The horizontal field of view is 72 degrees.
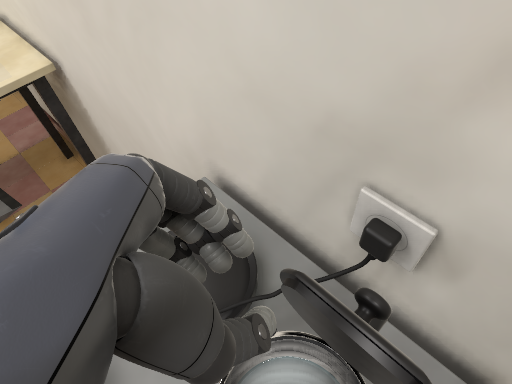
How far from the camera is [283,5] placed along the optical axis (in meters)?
0.305

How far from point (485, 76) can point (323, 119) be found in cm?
15.5

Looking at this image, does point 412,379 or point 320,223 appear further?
point 320,223

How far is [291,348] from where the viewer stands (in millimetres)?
363

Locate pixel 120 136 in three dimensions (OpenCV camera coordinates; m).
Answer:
(-0.409, -0.167, 1.056)

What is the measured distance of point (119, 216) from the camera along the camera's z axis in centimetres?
10.2

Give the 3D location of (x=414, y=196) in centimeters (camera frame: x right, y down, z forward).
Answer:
(15.0, 0.4, 33.1)

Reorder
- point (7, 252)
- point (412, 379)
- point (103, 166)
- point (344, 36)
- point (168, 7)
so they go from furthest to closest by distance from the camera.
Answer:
point (168, 7)
point (344, 36)
point (412, 379)
point (103, 166)
point (7, 252)

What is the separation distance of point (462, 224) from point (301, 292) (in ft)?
0.620

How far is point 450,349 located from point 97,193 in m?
0.496

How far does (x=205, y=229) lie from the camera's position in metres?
0.200

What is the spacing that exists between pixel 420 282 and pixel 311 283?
0.864 feet

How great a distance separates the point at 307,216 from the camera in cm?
50.8

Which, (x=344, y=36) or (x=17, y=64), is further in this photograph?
(x=17, y=64)

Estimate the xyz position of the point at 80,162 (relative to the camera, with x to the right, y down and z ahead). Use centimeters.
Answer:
(-95.5, -16.1, 190.4)

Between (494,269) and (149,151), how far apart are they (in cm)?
80.1

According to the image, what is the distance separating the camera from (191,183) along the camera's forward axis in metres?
0.166

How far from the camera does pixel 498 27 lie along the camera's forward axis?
202mm

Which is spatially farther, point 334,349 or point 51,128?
point 51,128

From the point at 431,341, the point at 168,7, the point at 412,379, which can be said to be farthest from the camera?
the point at 431,341

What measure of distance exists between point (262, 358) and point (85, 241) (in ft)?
1.163

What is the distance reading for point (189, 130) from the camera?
0.633 meters

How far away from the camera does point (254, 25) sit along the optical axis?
1.136 feet
